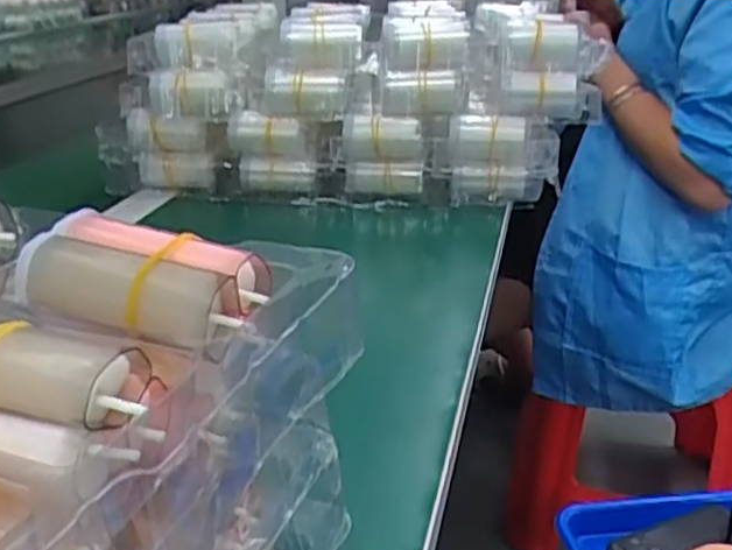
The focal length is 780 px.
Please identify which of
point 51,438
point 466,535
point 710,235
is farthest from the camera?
point 466,535

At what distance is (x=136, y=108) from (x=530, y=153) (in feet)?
1.105

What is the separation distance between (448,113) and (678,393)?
2.066ft

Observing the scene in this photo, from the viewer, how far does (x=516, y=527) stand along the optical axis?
4.019ft

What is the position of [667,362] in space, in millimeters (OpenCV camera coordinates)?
(404, 118, 1045)

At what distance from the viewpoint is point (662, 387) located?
1073mm

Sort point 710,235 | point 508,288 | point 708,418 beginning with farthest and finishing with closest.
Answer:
point 708,418, point 508,288, point 710,235

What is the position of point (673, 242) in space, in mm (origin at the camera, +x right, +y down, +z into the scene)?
(409, -43, 1039)

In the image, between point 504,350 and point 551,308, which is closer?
point 551,308

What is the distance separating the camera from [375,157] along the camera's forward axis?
655 millimetres

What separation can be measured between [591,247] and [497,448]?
1.899ft

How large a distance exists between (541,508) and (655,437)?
471mm

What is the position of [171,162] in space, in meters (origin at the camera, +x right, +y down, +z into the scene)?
(-0.173, -0.100, 0.692)

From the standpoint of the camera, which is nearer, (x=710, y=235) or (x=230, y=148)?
(x=230, y=148)

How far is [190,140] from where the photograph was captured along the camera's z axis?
2.237 ft

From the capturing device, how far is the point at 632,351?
1057 millimetres

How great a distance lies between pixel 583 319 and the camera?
1.075 m

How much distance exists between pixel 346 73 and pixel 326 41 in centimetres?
3.1

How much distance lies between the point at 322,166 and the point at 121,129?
17.8 cm

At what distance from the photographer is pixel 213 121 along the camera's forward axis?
2.182 feet

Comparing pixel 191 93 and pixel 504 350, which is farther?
pixel 504 350

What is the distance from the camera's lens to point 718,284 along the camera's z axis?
3.384ft

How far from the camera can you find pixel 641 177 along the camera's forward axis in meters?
1.001
